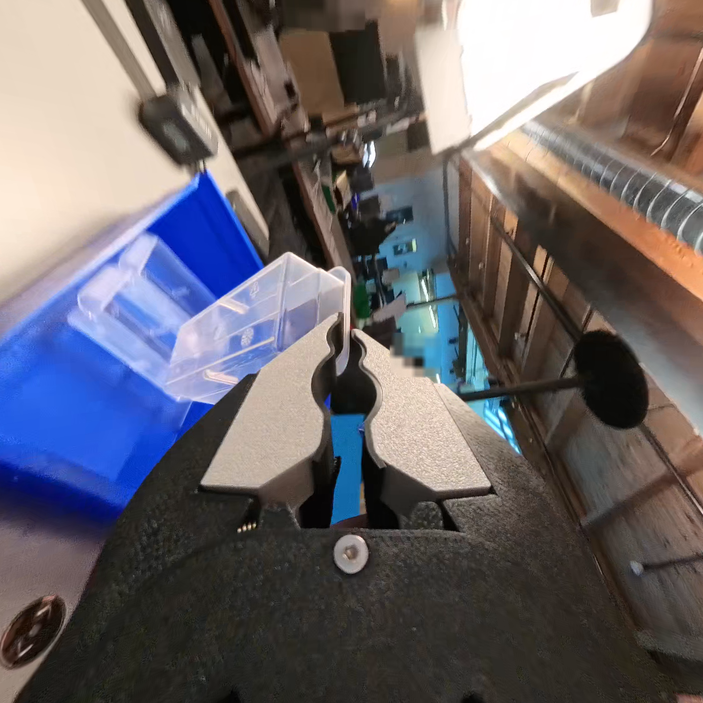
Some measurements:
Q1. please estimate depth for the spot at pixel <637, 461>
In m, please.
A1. 3.40 m.

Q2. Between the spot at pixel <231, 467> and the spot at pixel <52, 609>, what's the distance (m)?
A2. 0.27 m.

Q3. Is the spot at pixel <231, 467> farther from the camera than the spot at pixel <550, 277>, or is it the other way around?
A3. The spot at pixel <550, 277>.

